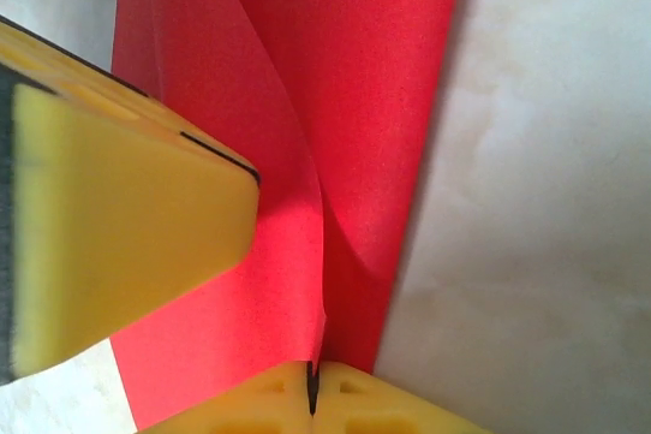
Query: Is the gripper going to be short of the red paper sheet at (300, 47) even after moving 5.1 cm in the direction it points? Yes or no?
Result: no
Query: How much do I need to move up or down, in my own frame, to center the gripper on the red paper sheet at (300, 47), in centimeters?
Result: up by 6.1 cm
Query: What's the horizontal offset of the red paper sheet at (300, 47) from the tool tip in this view, in centimeters?
Result: left by 0.3 cm
